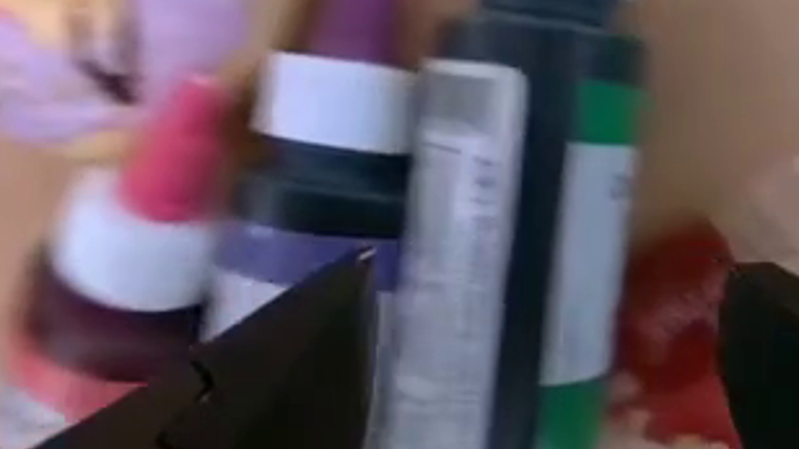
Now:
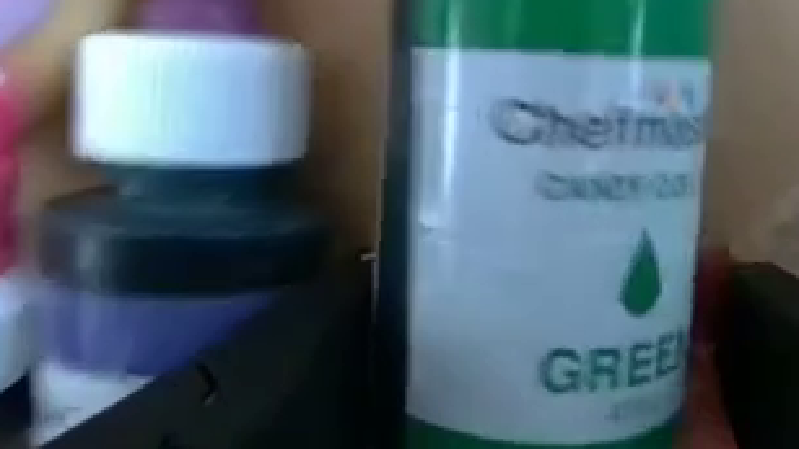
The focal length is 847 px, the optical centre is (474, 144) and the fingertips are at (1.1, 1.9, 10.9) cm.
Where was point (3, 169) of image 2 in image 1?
[208, 144]
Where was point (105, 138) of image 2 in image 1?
[281, 126]
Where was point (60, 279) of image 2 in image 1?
[243, 216]
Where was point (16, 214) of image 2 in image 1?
[216, 173]
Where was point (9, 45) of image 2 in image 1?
[219, 61]
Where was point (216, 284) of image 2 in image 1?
[341, 229]
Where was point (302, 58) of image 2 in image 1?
[413, 81]
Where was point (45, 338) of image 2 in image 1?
[231, 256]
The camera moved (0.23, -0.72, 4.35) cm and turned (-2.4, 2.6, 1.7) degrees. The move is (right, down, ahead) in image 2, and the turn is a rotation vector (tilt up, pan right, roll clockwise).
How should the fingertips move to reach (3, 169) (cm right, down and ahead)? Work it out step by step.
Match in image 1: (208, 144)
Lens distortion: small
With the camera's turn undone = (208, 144) rotated by (2.4, -2.6, -1.7) degrees = (165, 117)
Parallax in x = 165 - 3 = 162 px
Pixels from centre = 165 - 474 = -309 px
Depth = (focal length × move right - pixels from centre × move ahead) / parallax = (847 × 0.23 - (-309) × 4.35) / 162 = (194.81 - (-1344.15)) / 162 = 1538.96 / 162 = 9.5 cm
Right of the camera = (x - centre x) × depth / focal length = (3 - 474) × 9.5 / 847 = -5.3 cm
Down from the camera = (y - centre y) × depth / focal length = (169 - 144) × 9.5 / 847 = 0.3 cm
From the fingertips = (right, down, depth) - fingertips = (-5.3, 0.3, 9.5) - (1.1, 1.9, 10.9) = (-6.4, -1.6, -1.4) cm
Between the fingers? no
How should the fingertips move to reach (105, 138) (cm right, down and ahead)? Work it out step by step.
Match in image 1: (281, 126)
Lens distortion: small
With the camera's turn undone = (281, 126) rotated by (2.4, -2.6, -1.7) degrees = (239, 96)
Parallax in x = 239 - 105 = 134 px
Pixels from centre = 239 - 474 = -235 px
Depth = (focal length × move right - pixels from centre × move ahead) / parallax = (847 × 0.23 - (-235) × 4.35) / 134 = (194.81 - (-1022.25)) / 134 = 1217.06 / 134 = 9.1 cm
Right of the camera = (x - centre x) × depth / focal length = (105 - 474) × 9.1 / 847 = -4.0 cm
Down from the camera = (y - centre y) × depth / focal length = (138 - 144) × 9.1 / 847 = -0.1 cm
From the fingertips = (right, down, depth) - fingertips = (-4.0, -0.1, 9.1) - (1.1, 1.9, 10.9) = (-5.1, -2.0, -1.8) cm
Between the fingers? no
